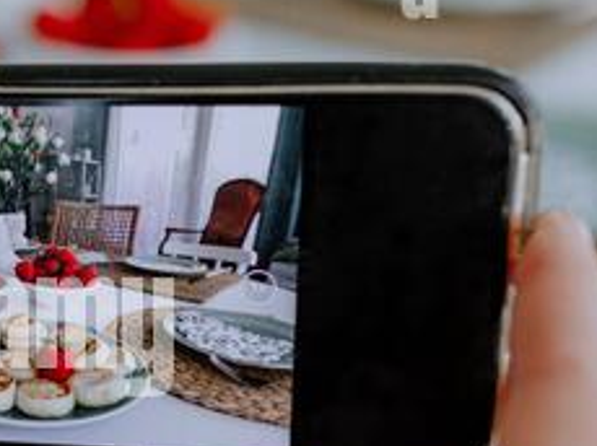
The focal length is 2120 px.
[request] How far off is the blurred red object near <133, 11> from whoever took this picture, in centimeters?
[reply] Roughly 212.3 centimeters.
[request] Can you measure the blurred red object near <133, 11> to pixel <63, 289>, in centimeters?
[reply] Roughly 115.8 centimeters.
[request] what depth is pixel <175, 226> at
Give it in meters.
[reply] Roughly 0.982 meters.
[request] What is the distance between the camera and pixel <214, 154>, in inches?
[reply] Roughly 38.0 inches.
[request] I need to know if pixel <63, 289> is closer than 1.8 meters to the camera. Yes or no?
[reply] Yes.
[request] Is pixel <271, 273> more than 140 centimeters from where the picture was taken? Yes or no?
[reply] No.
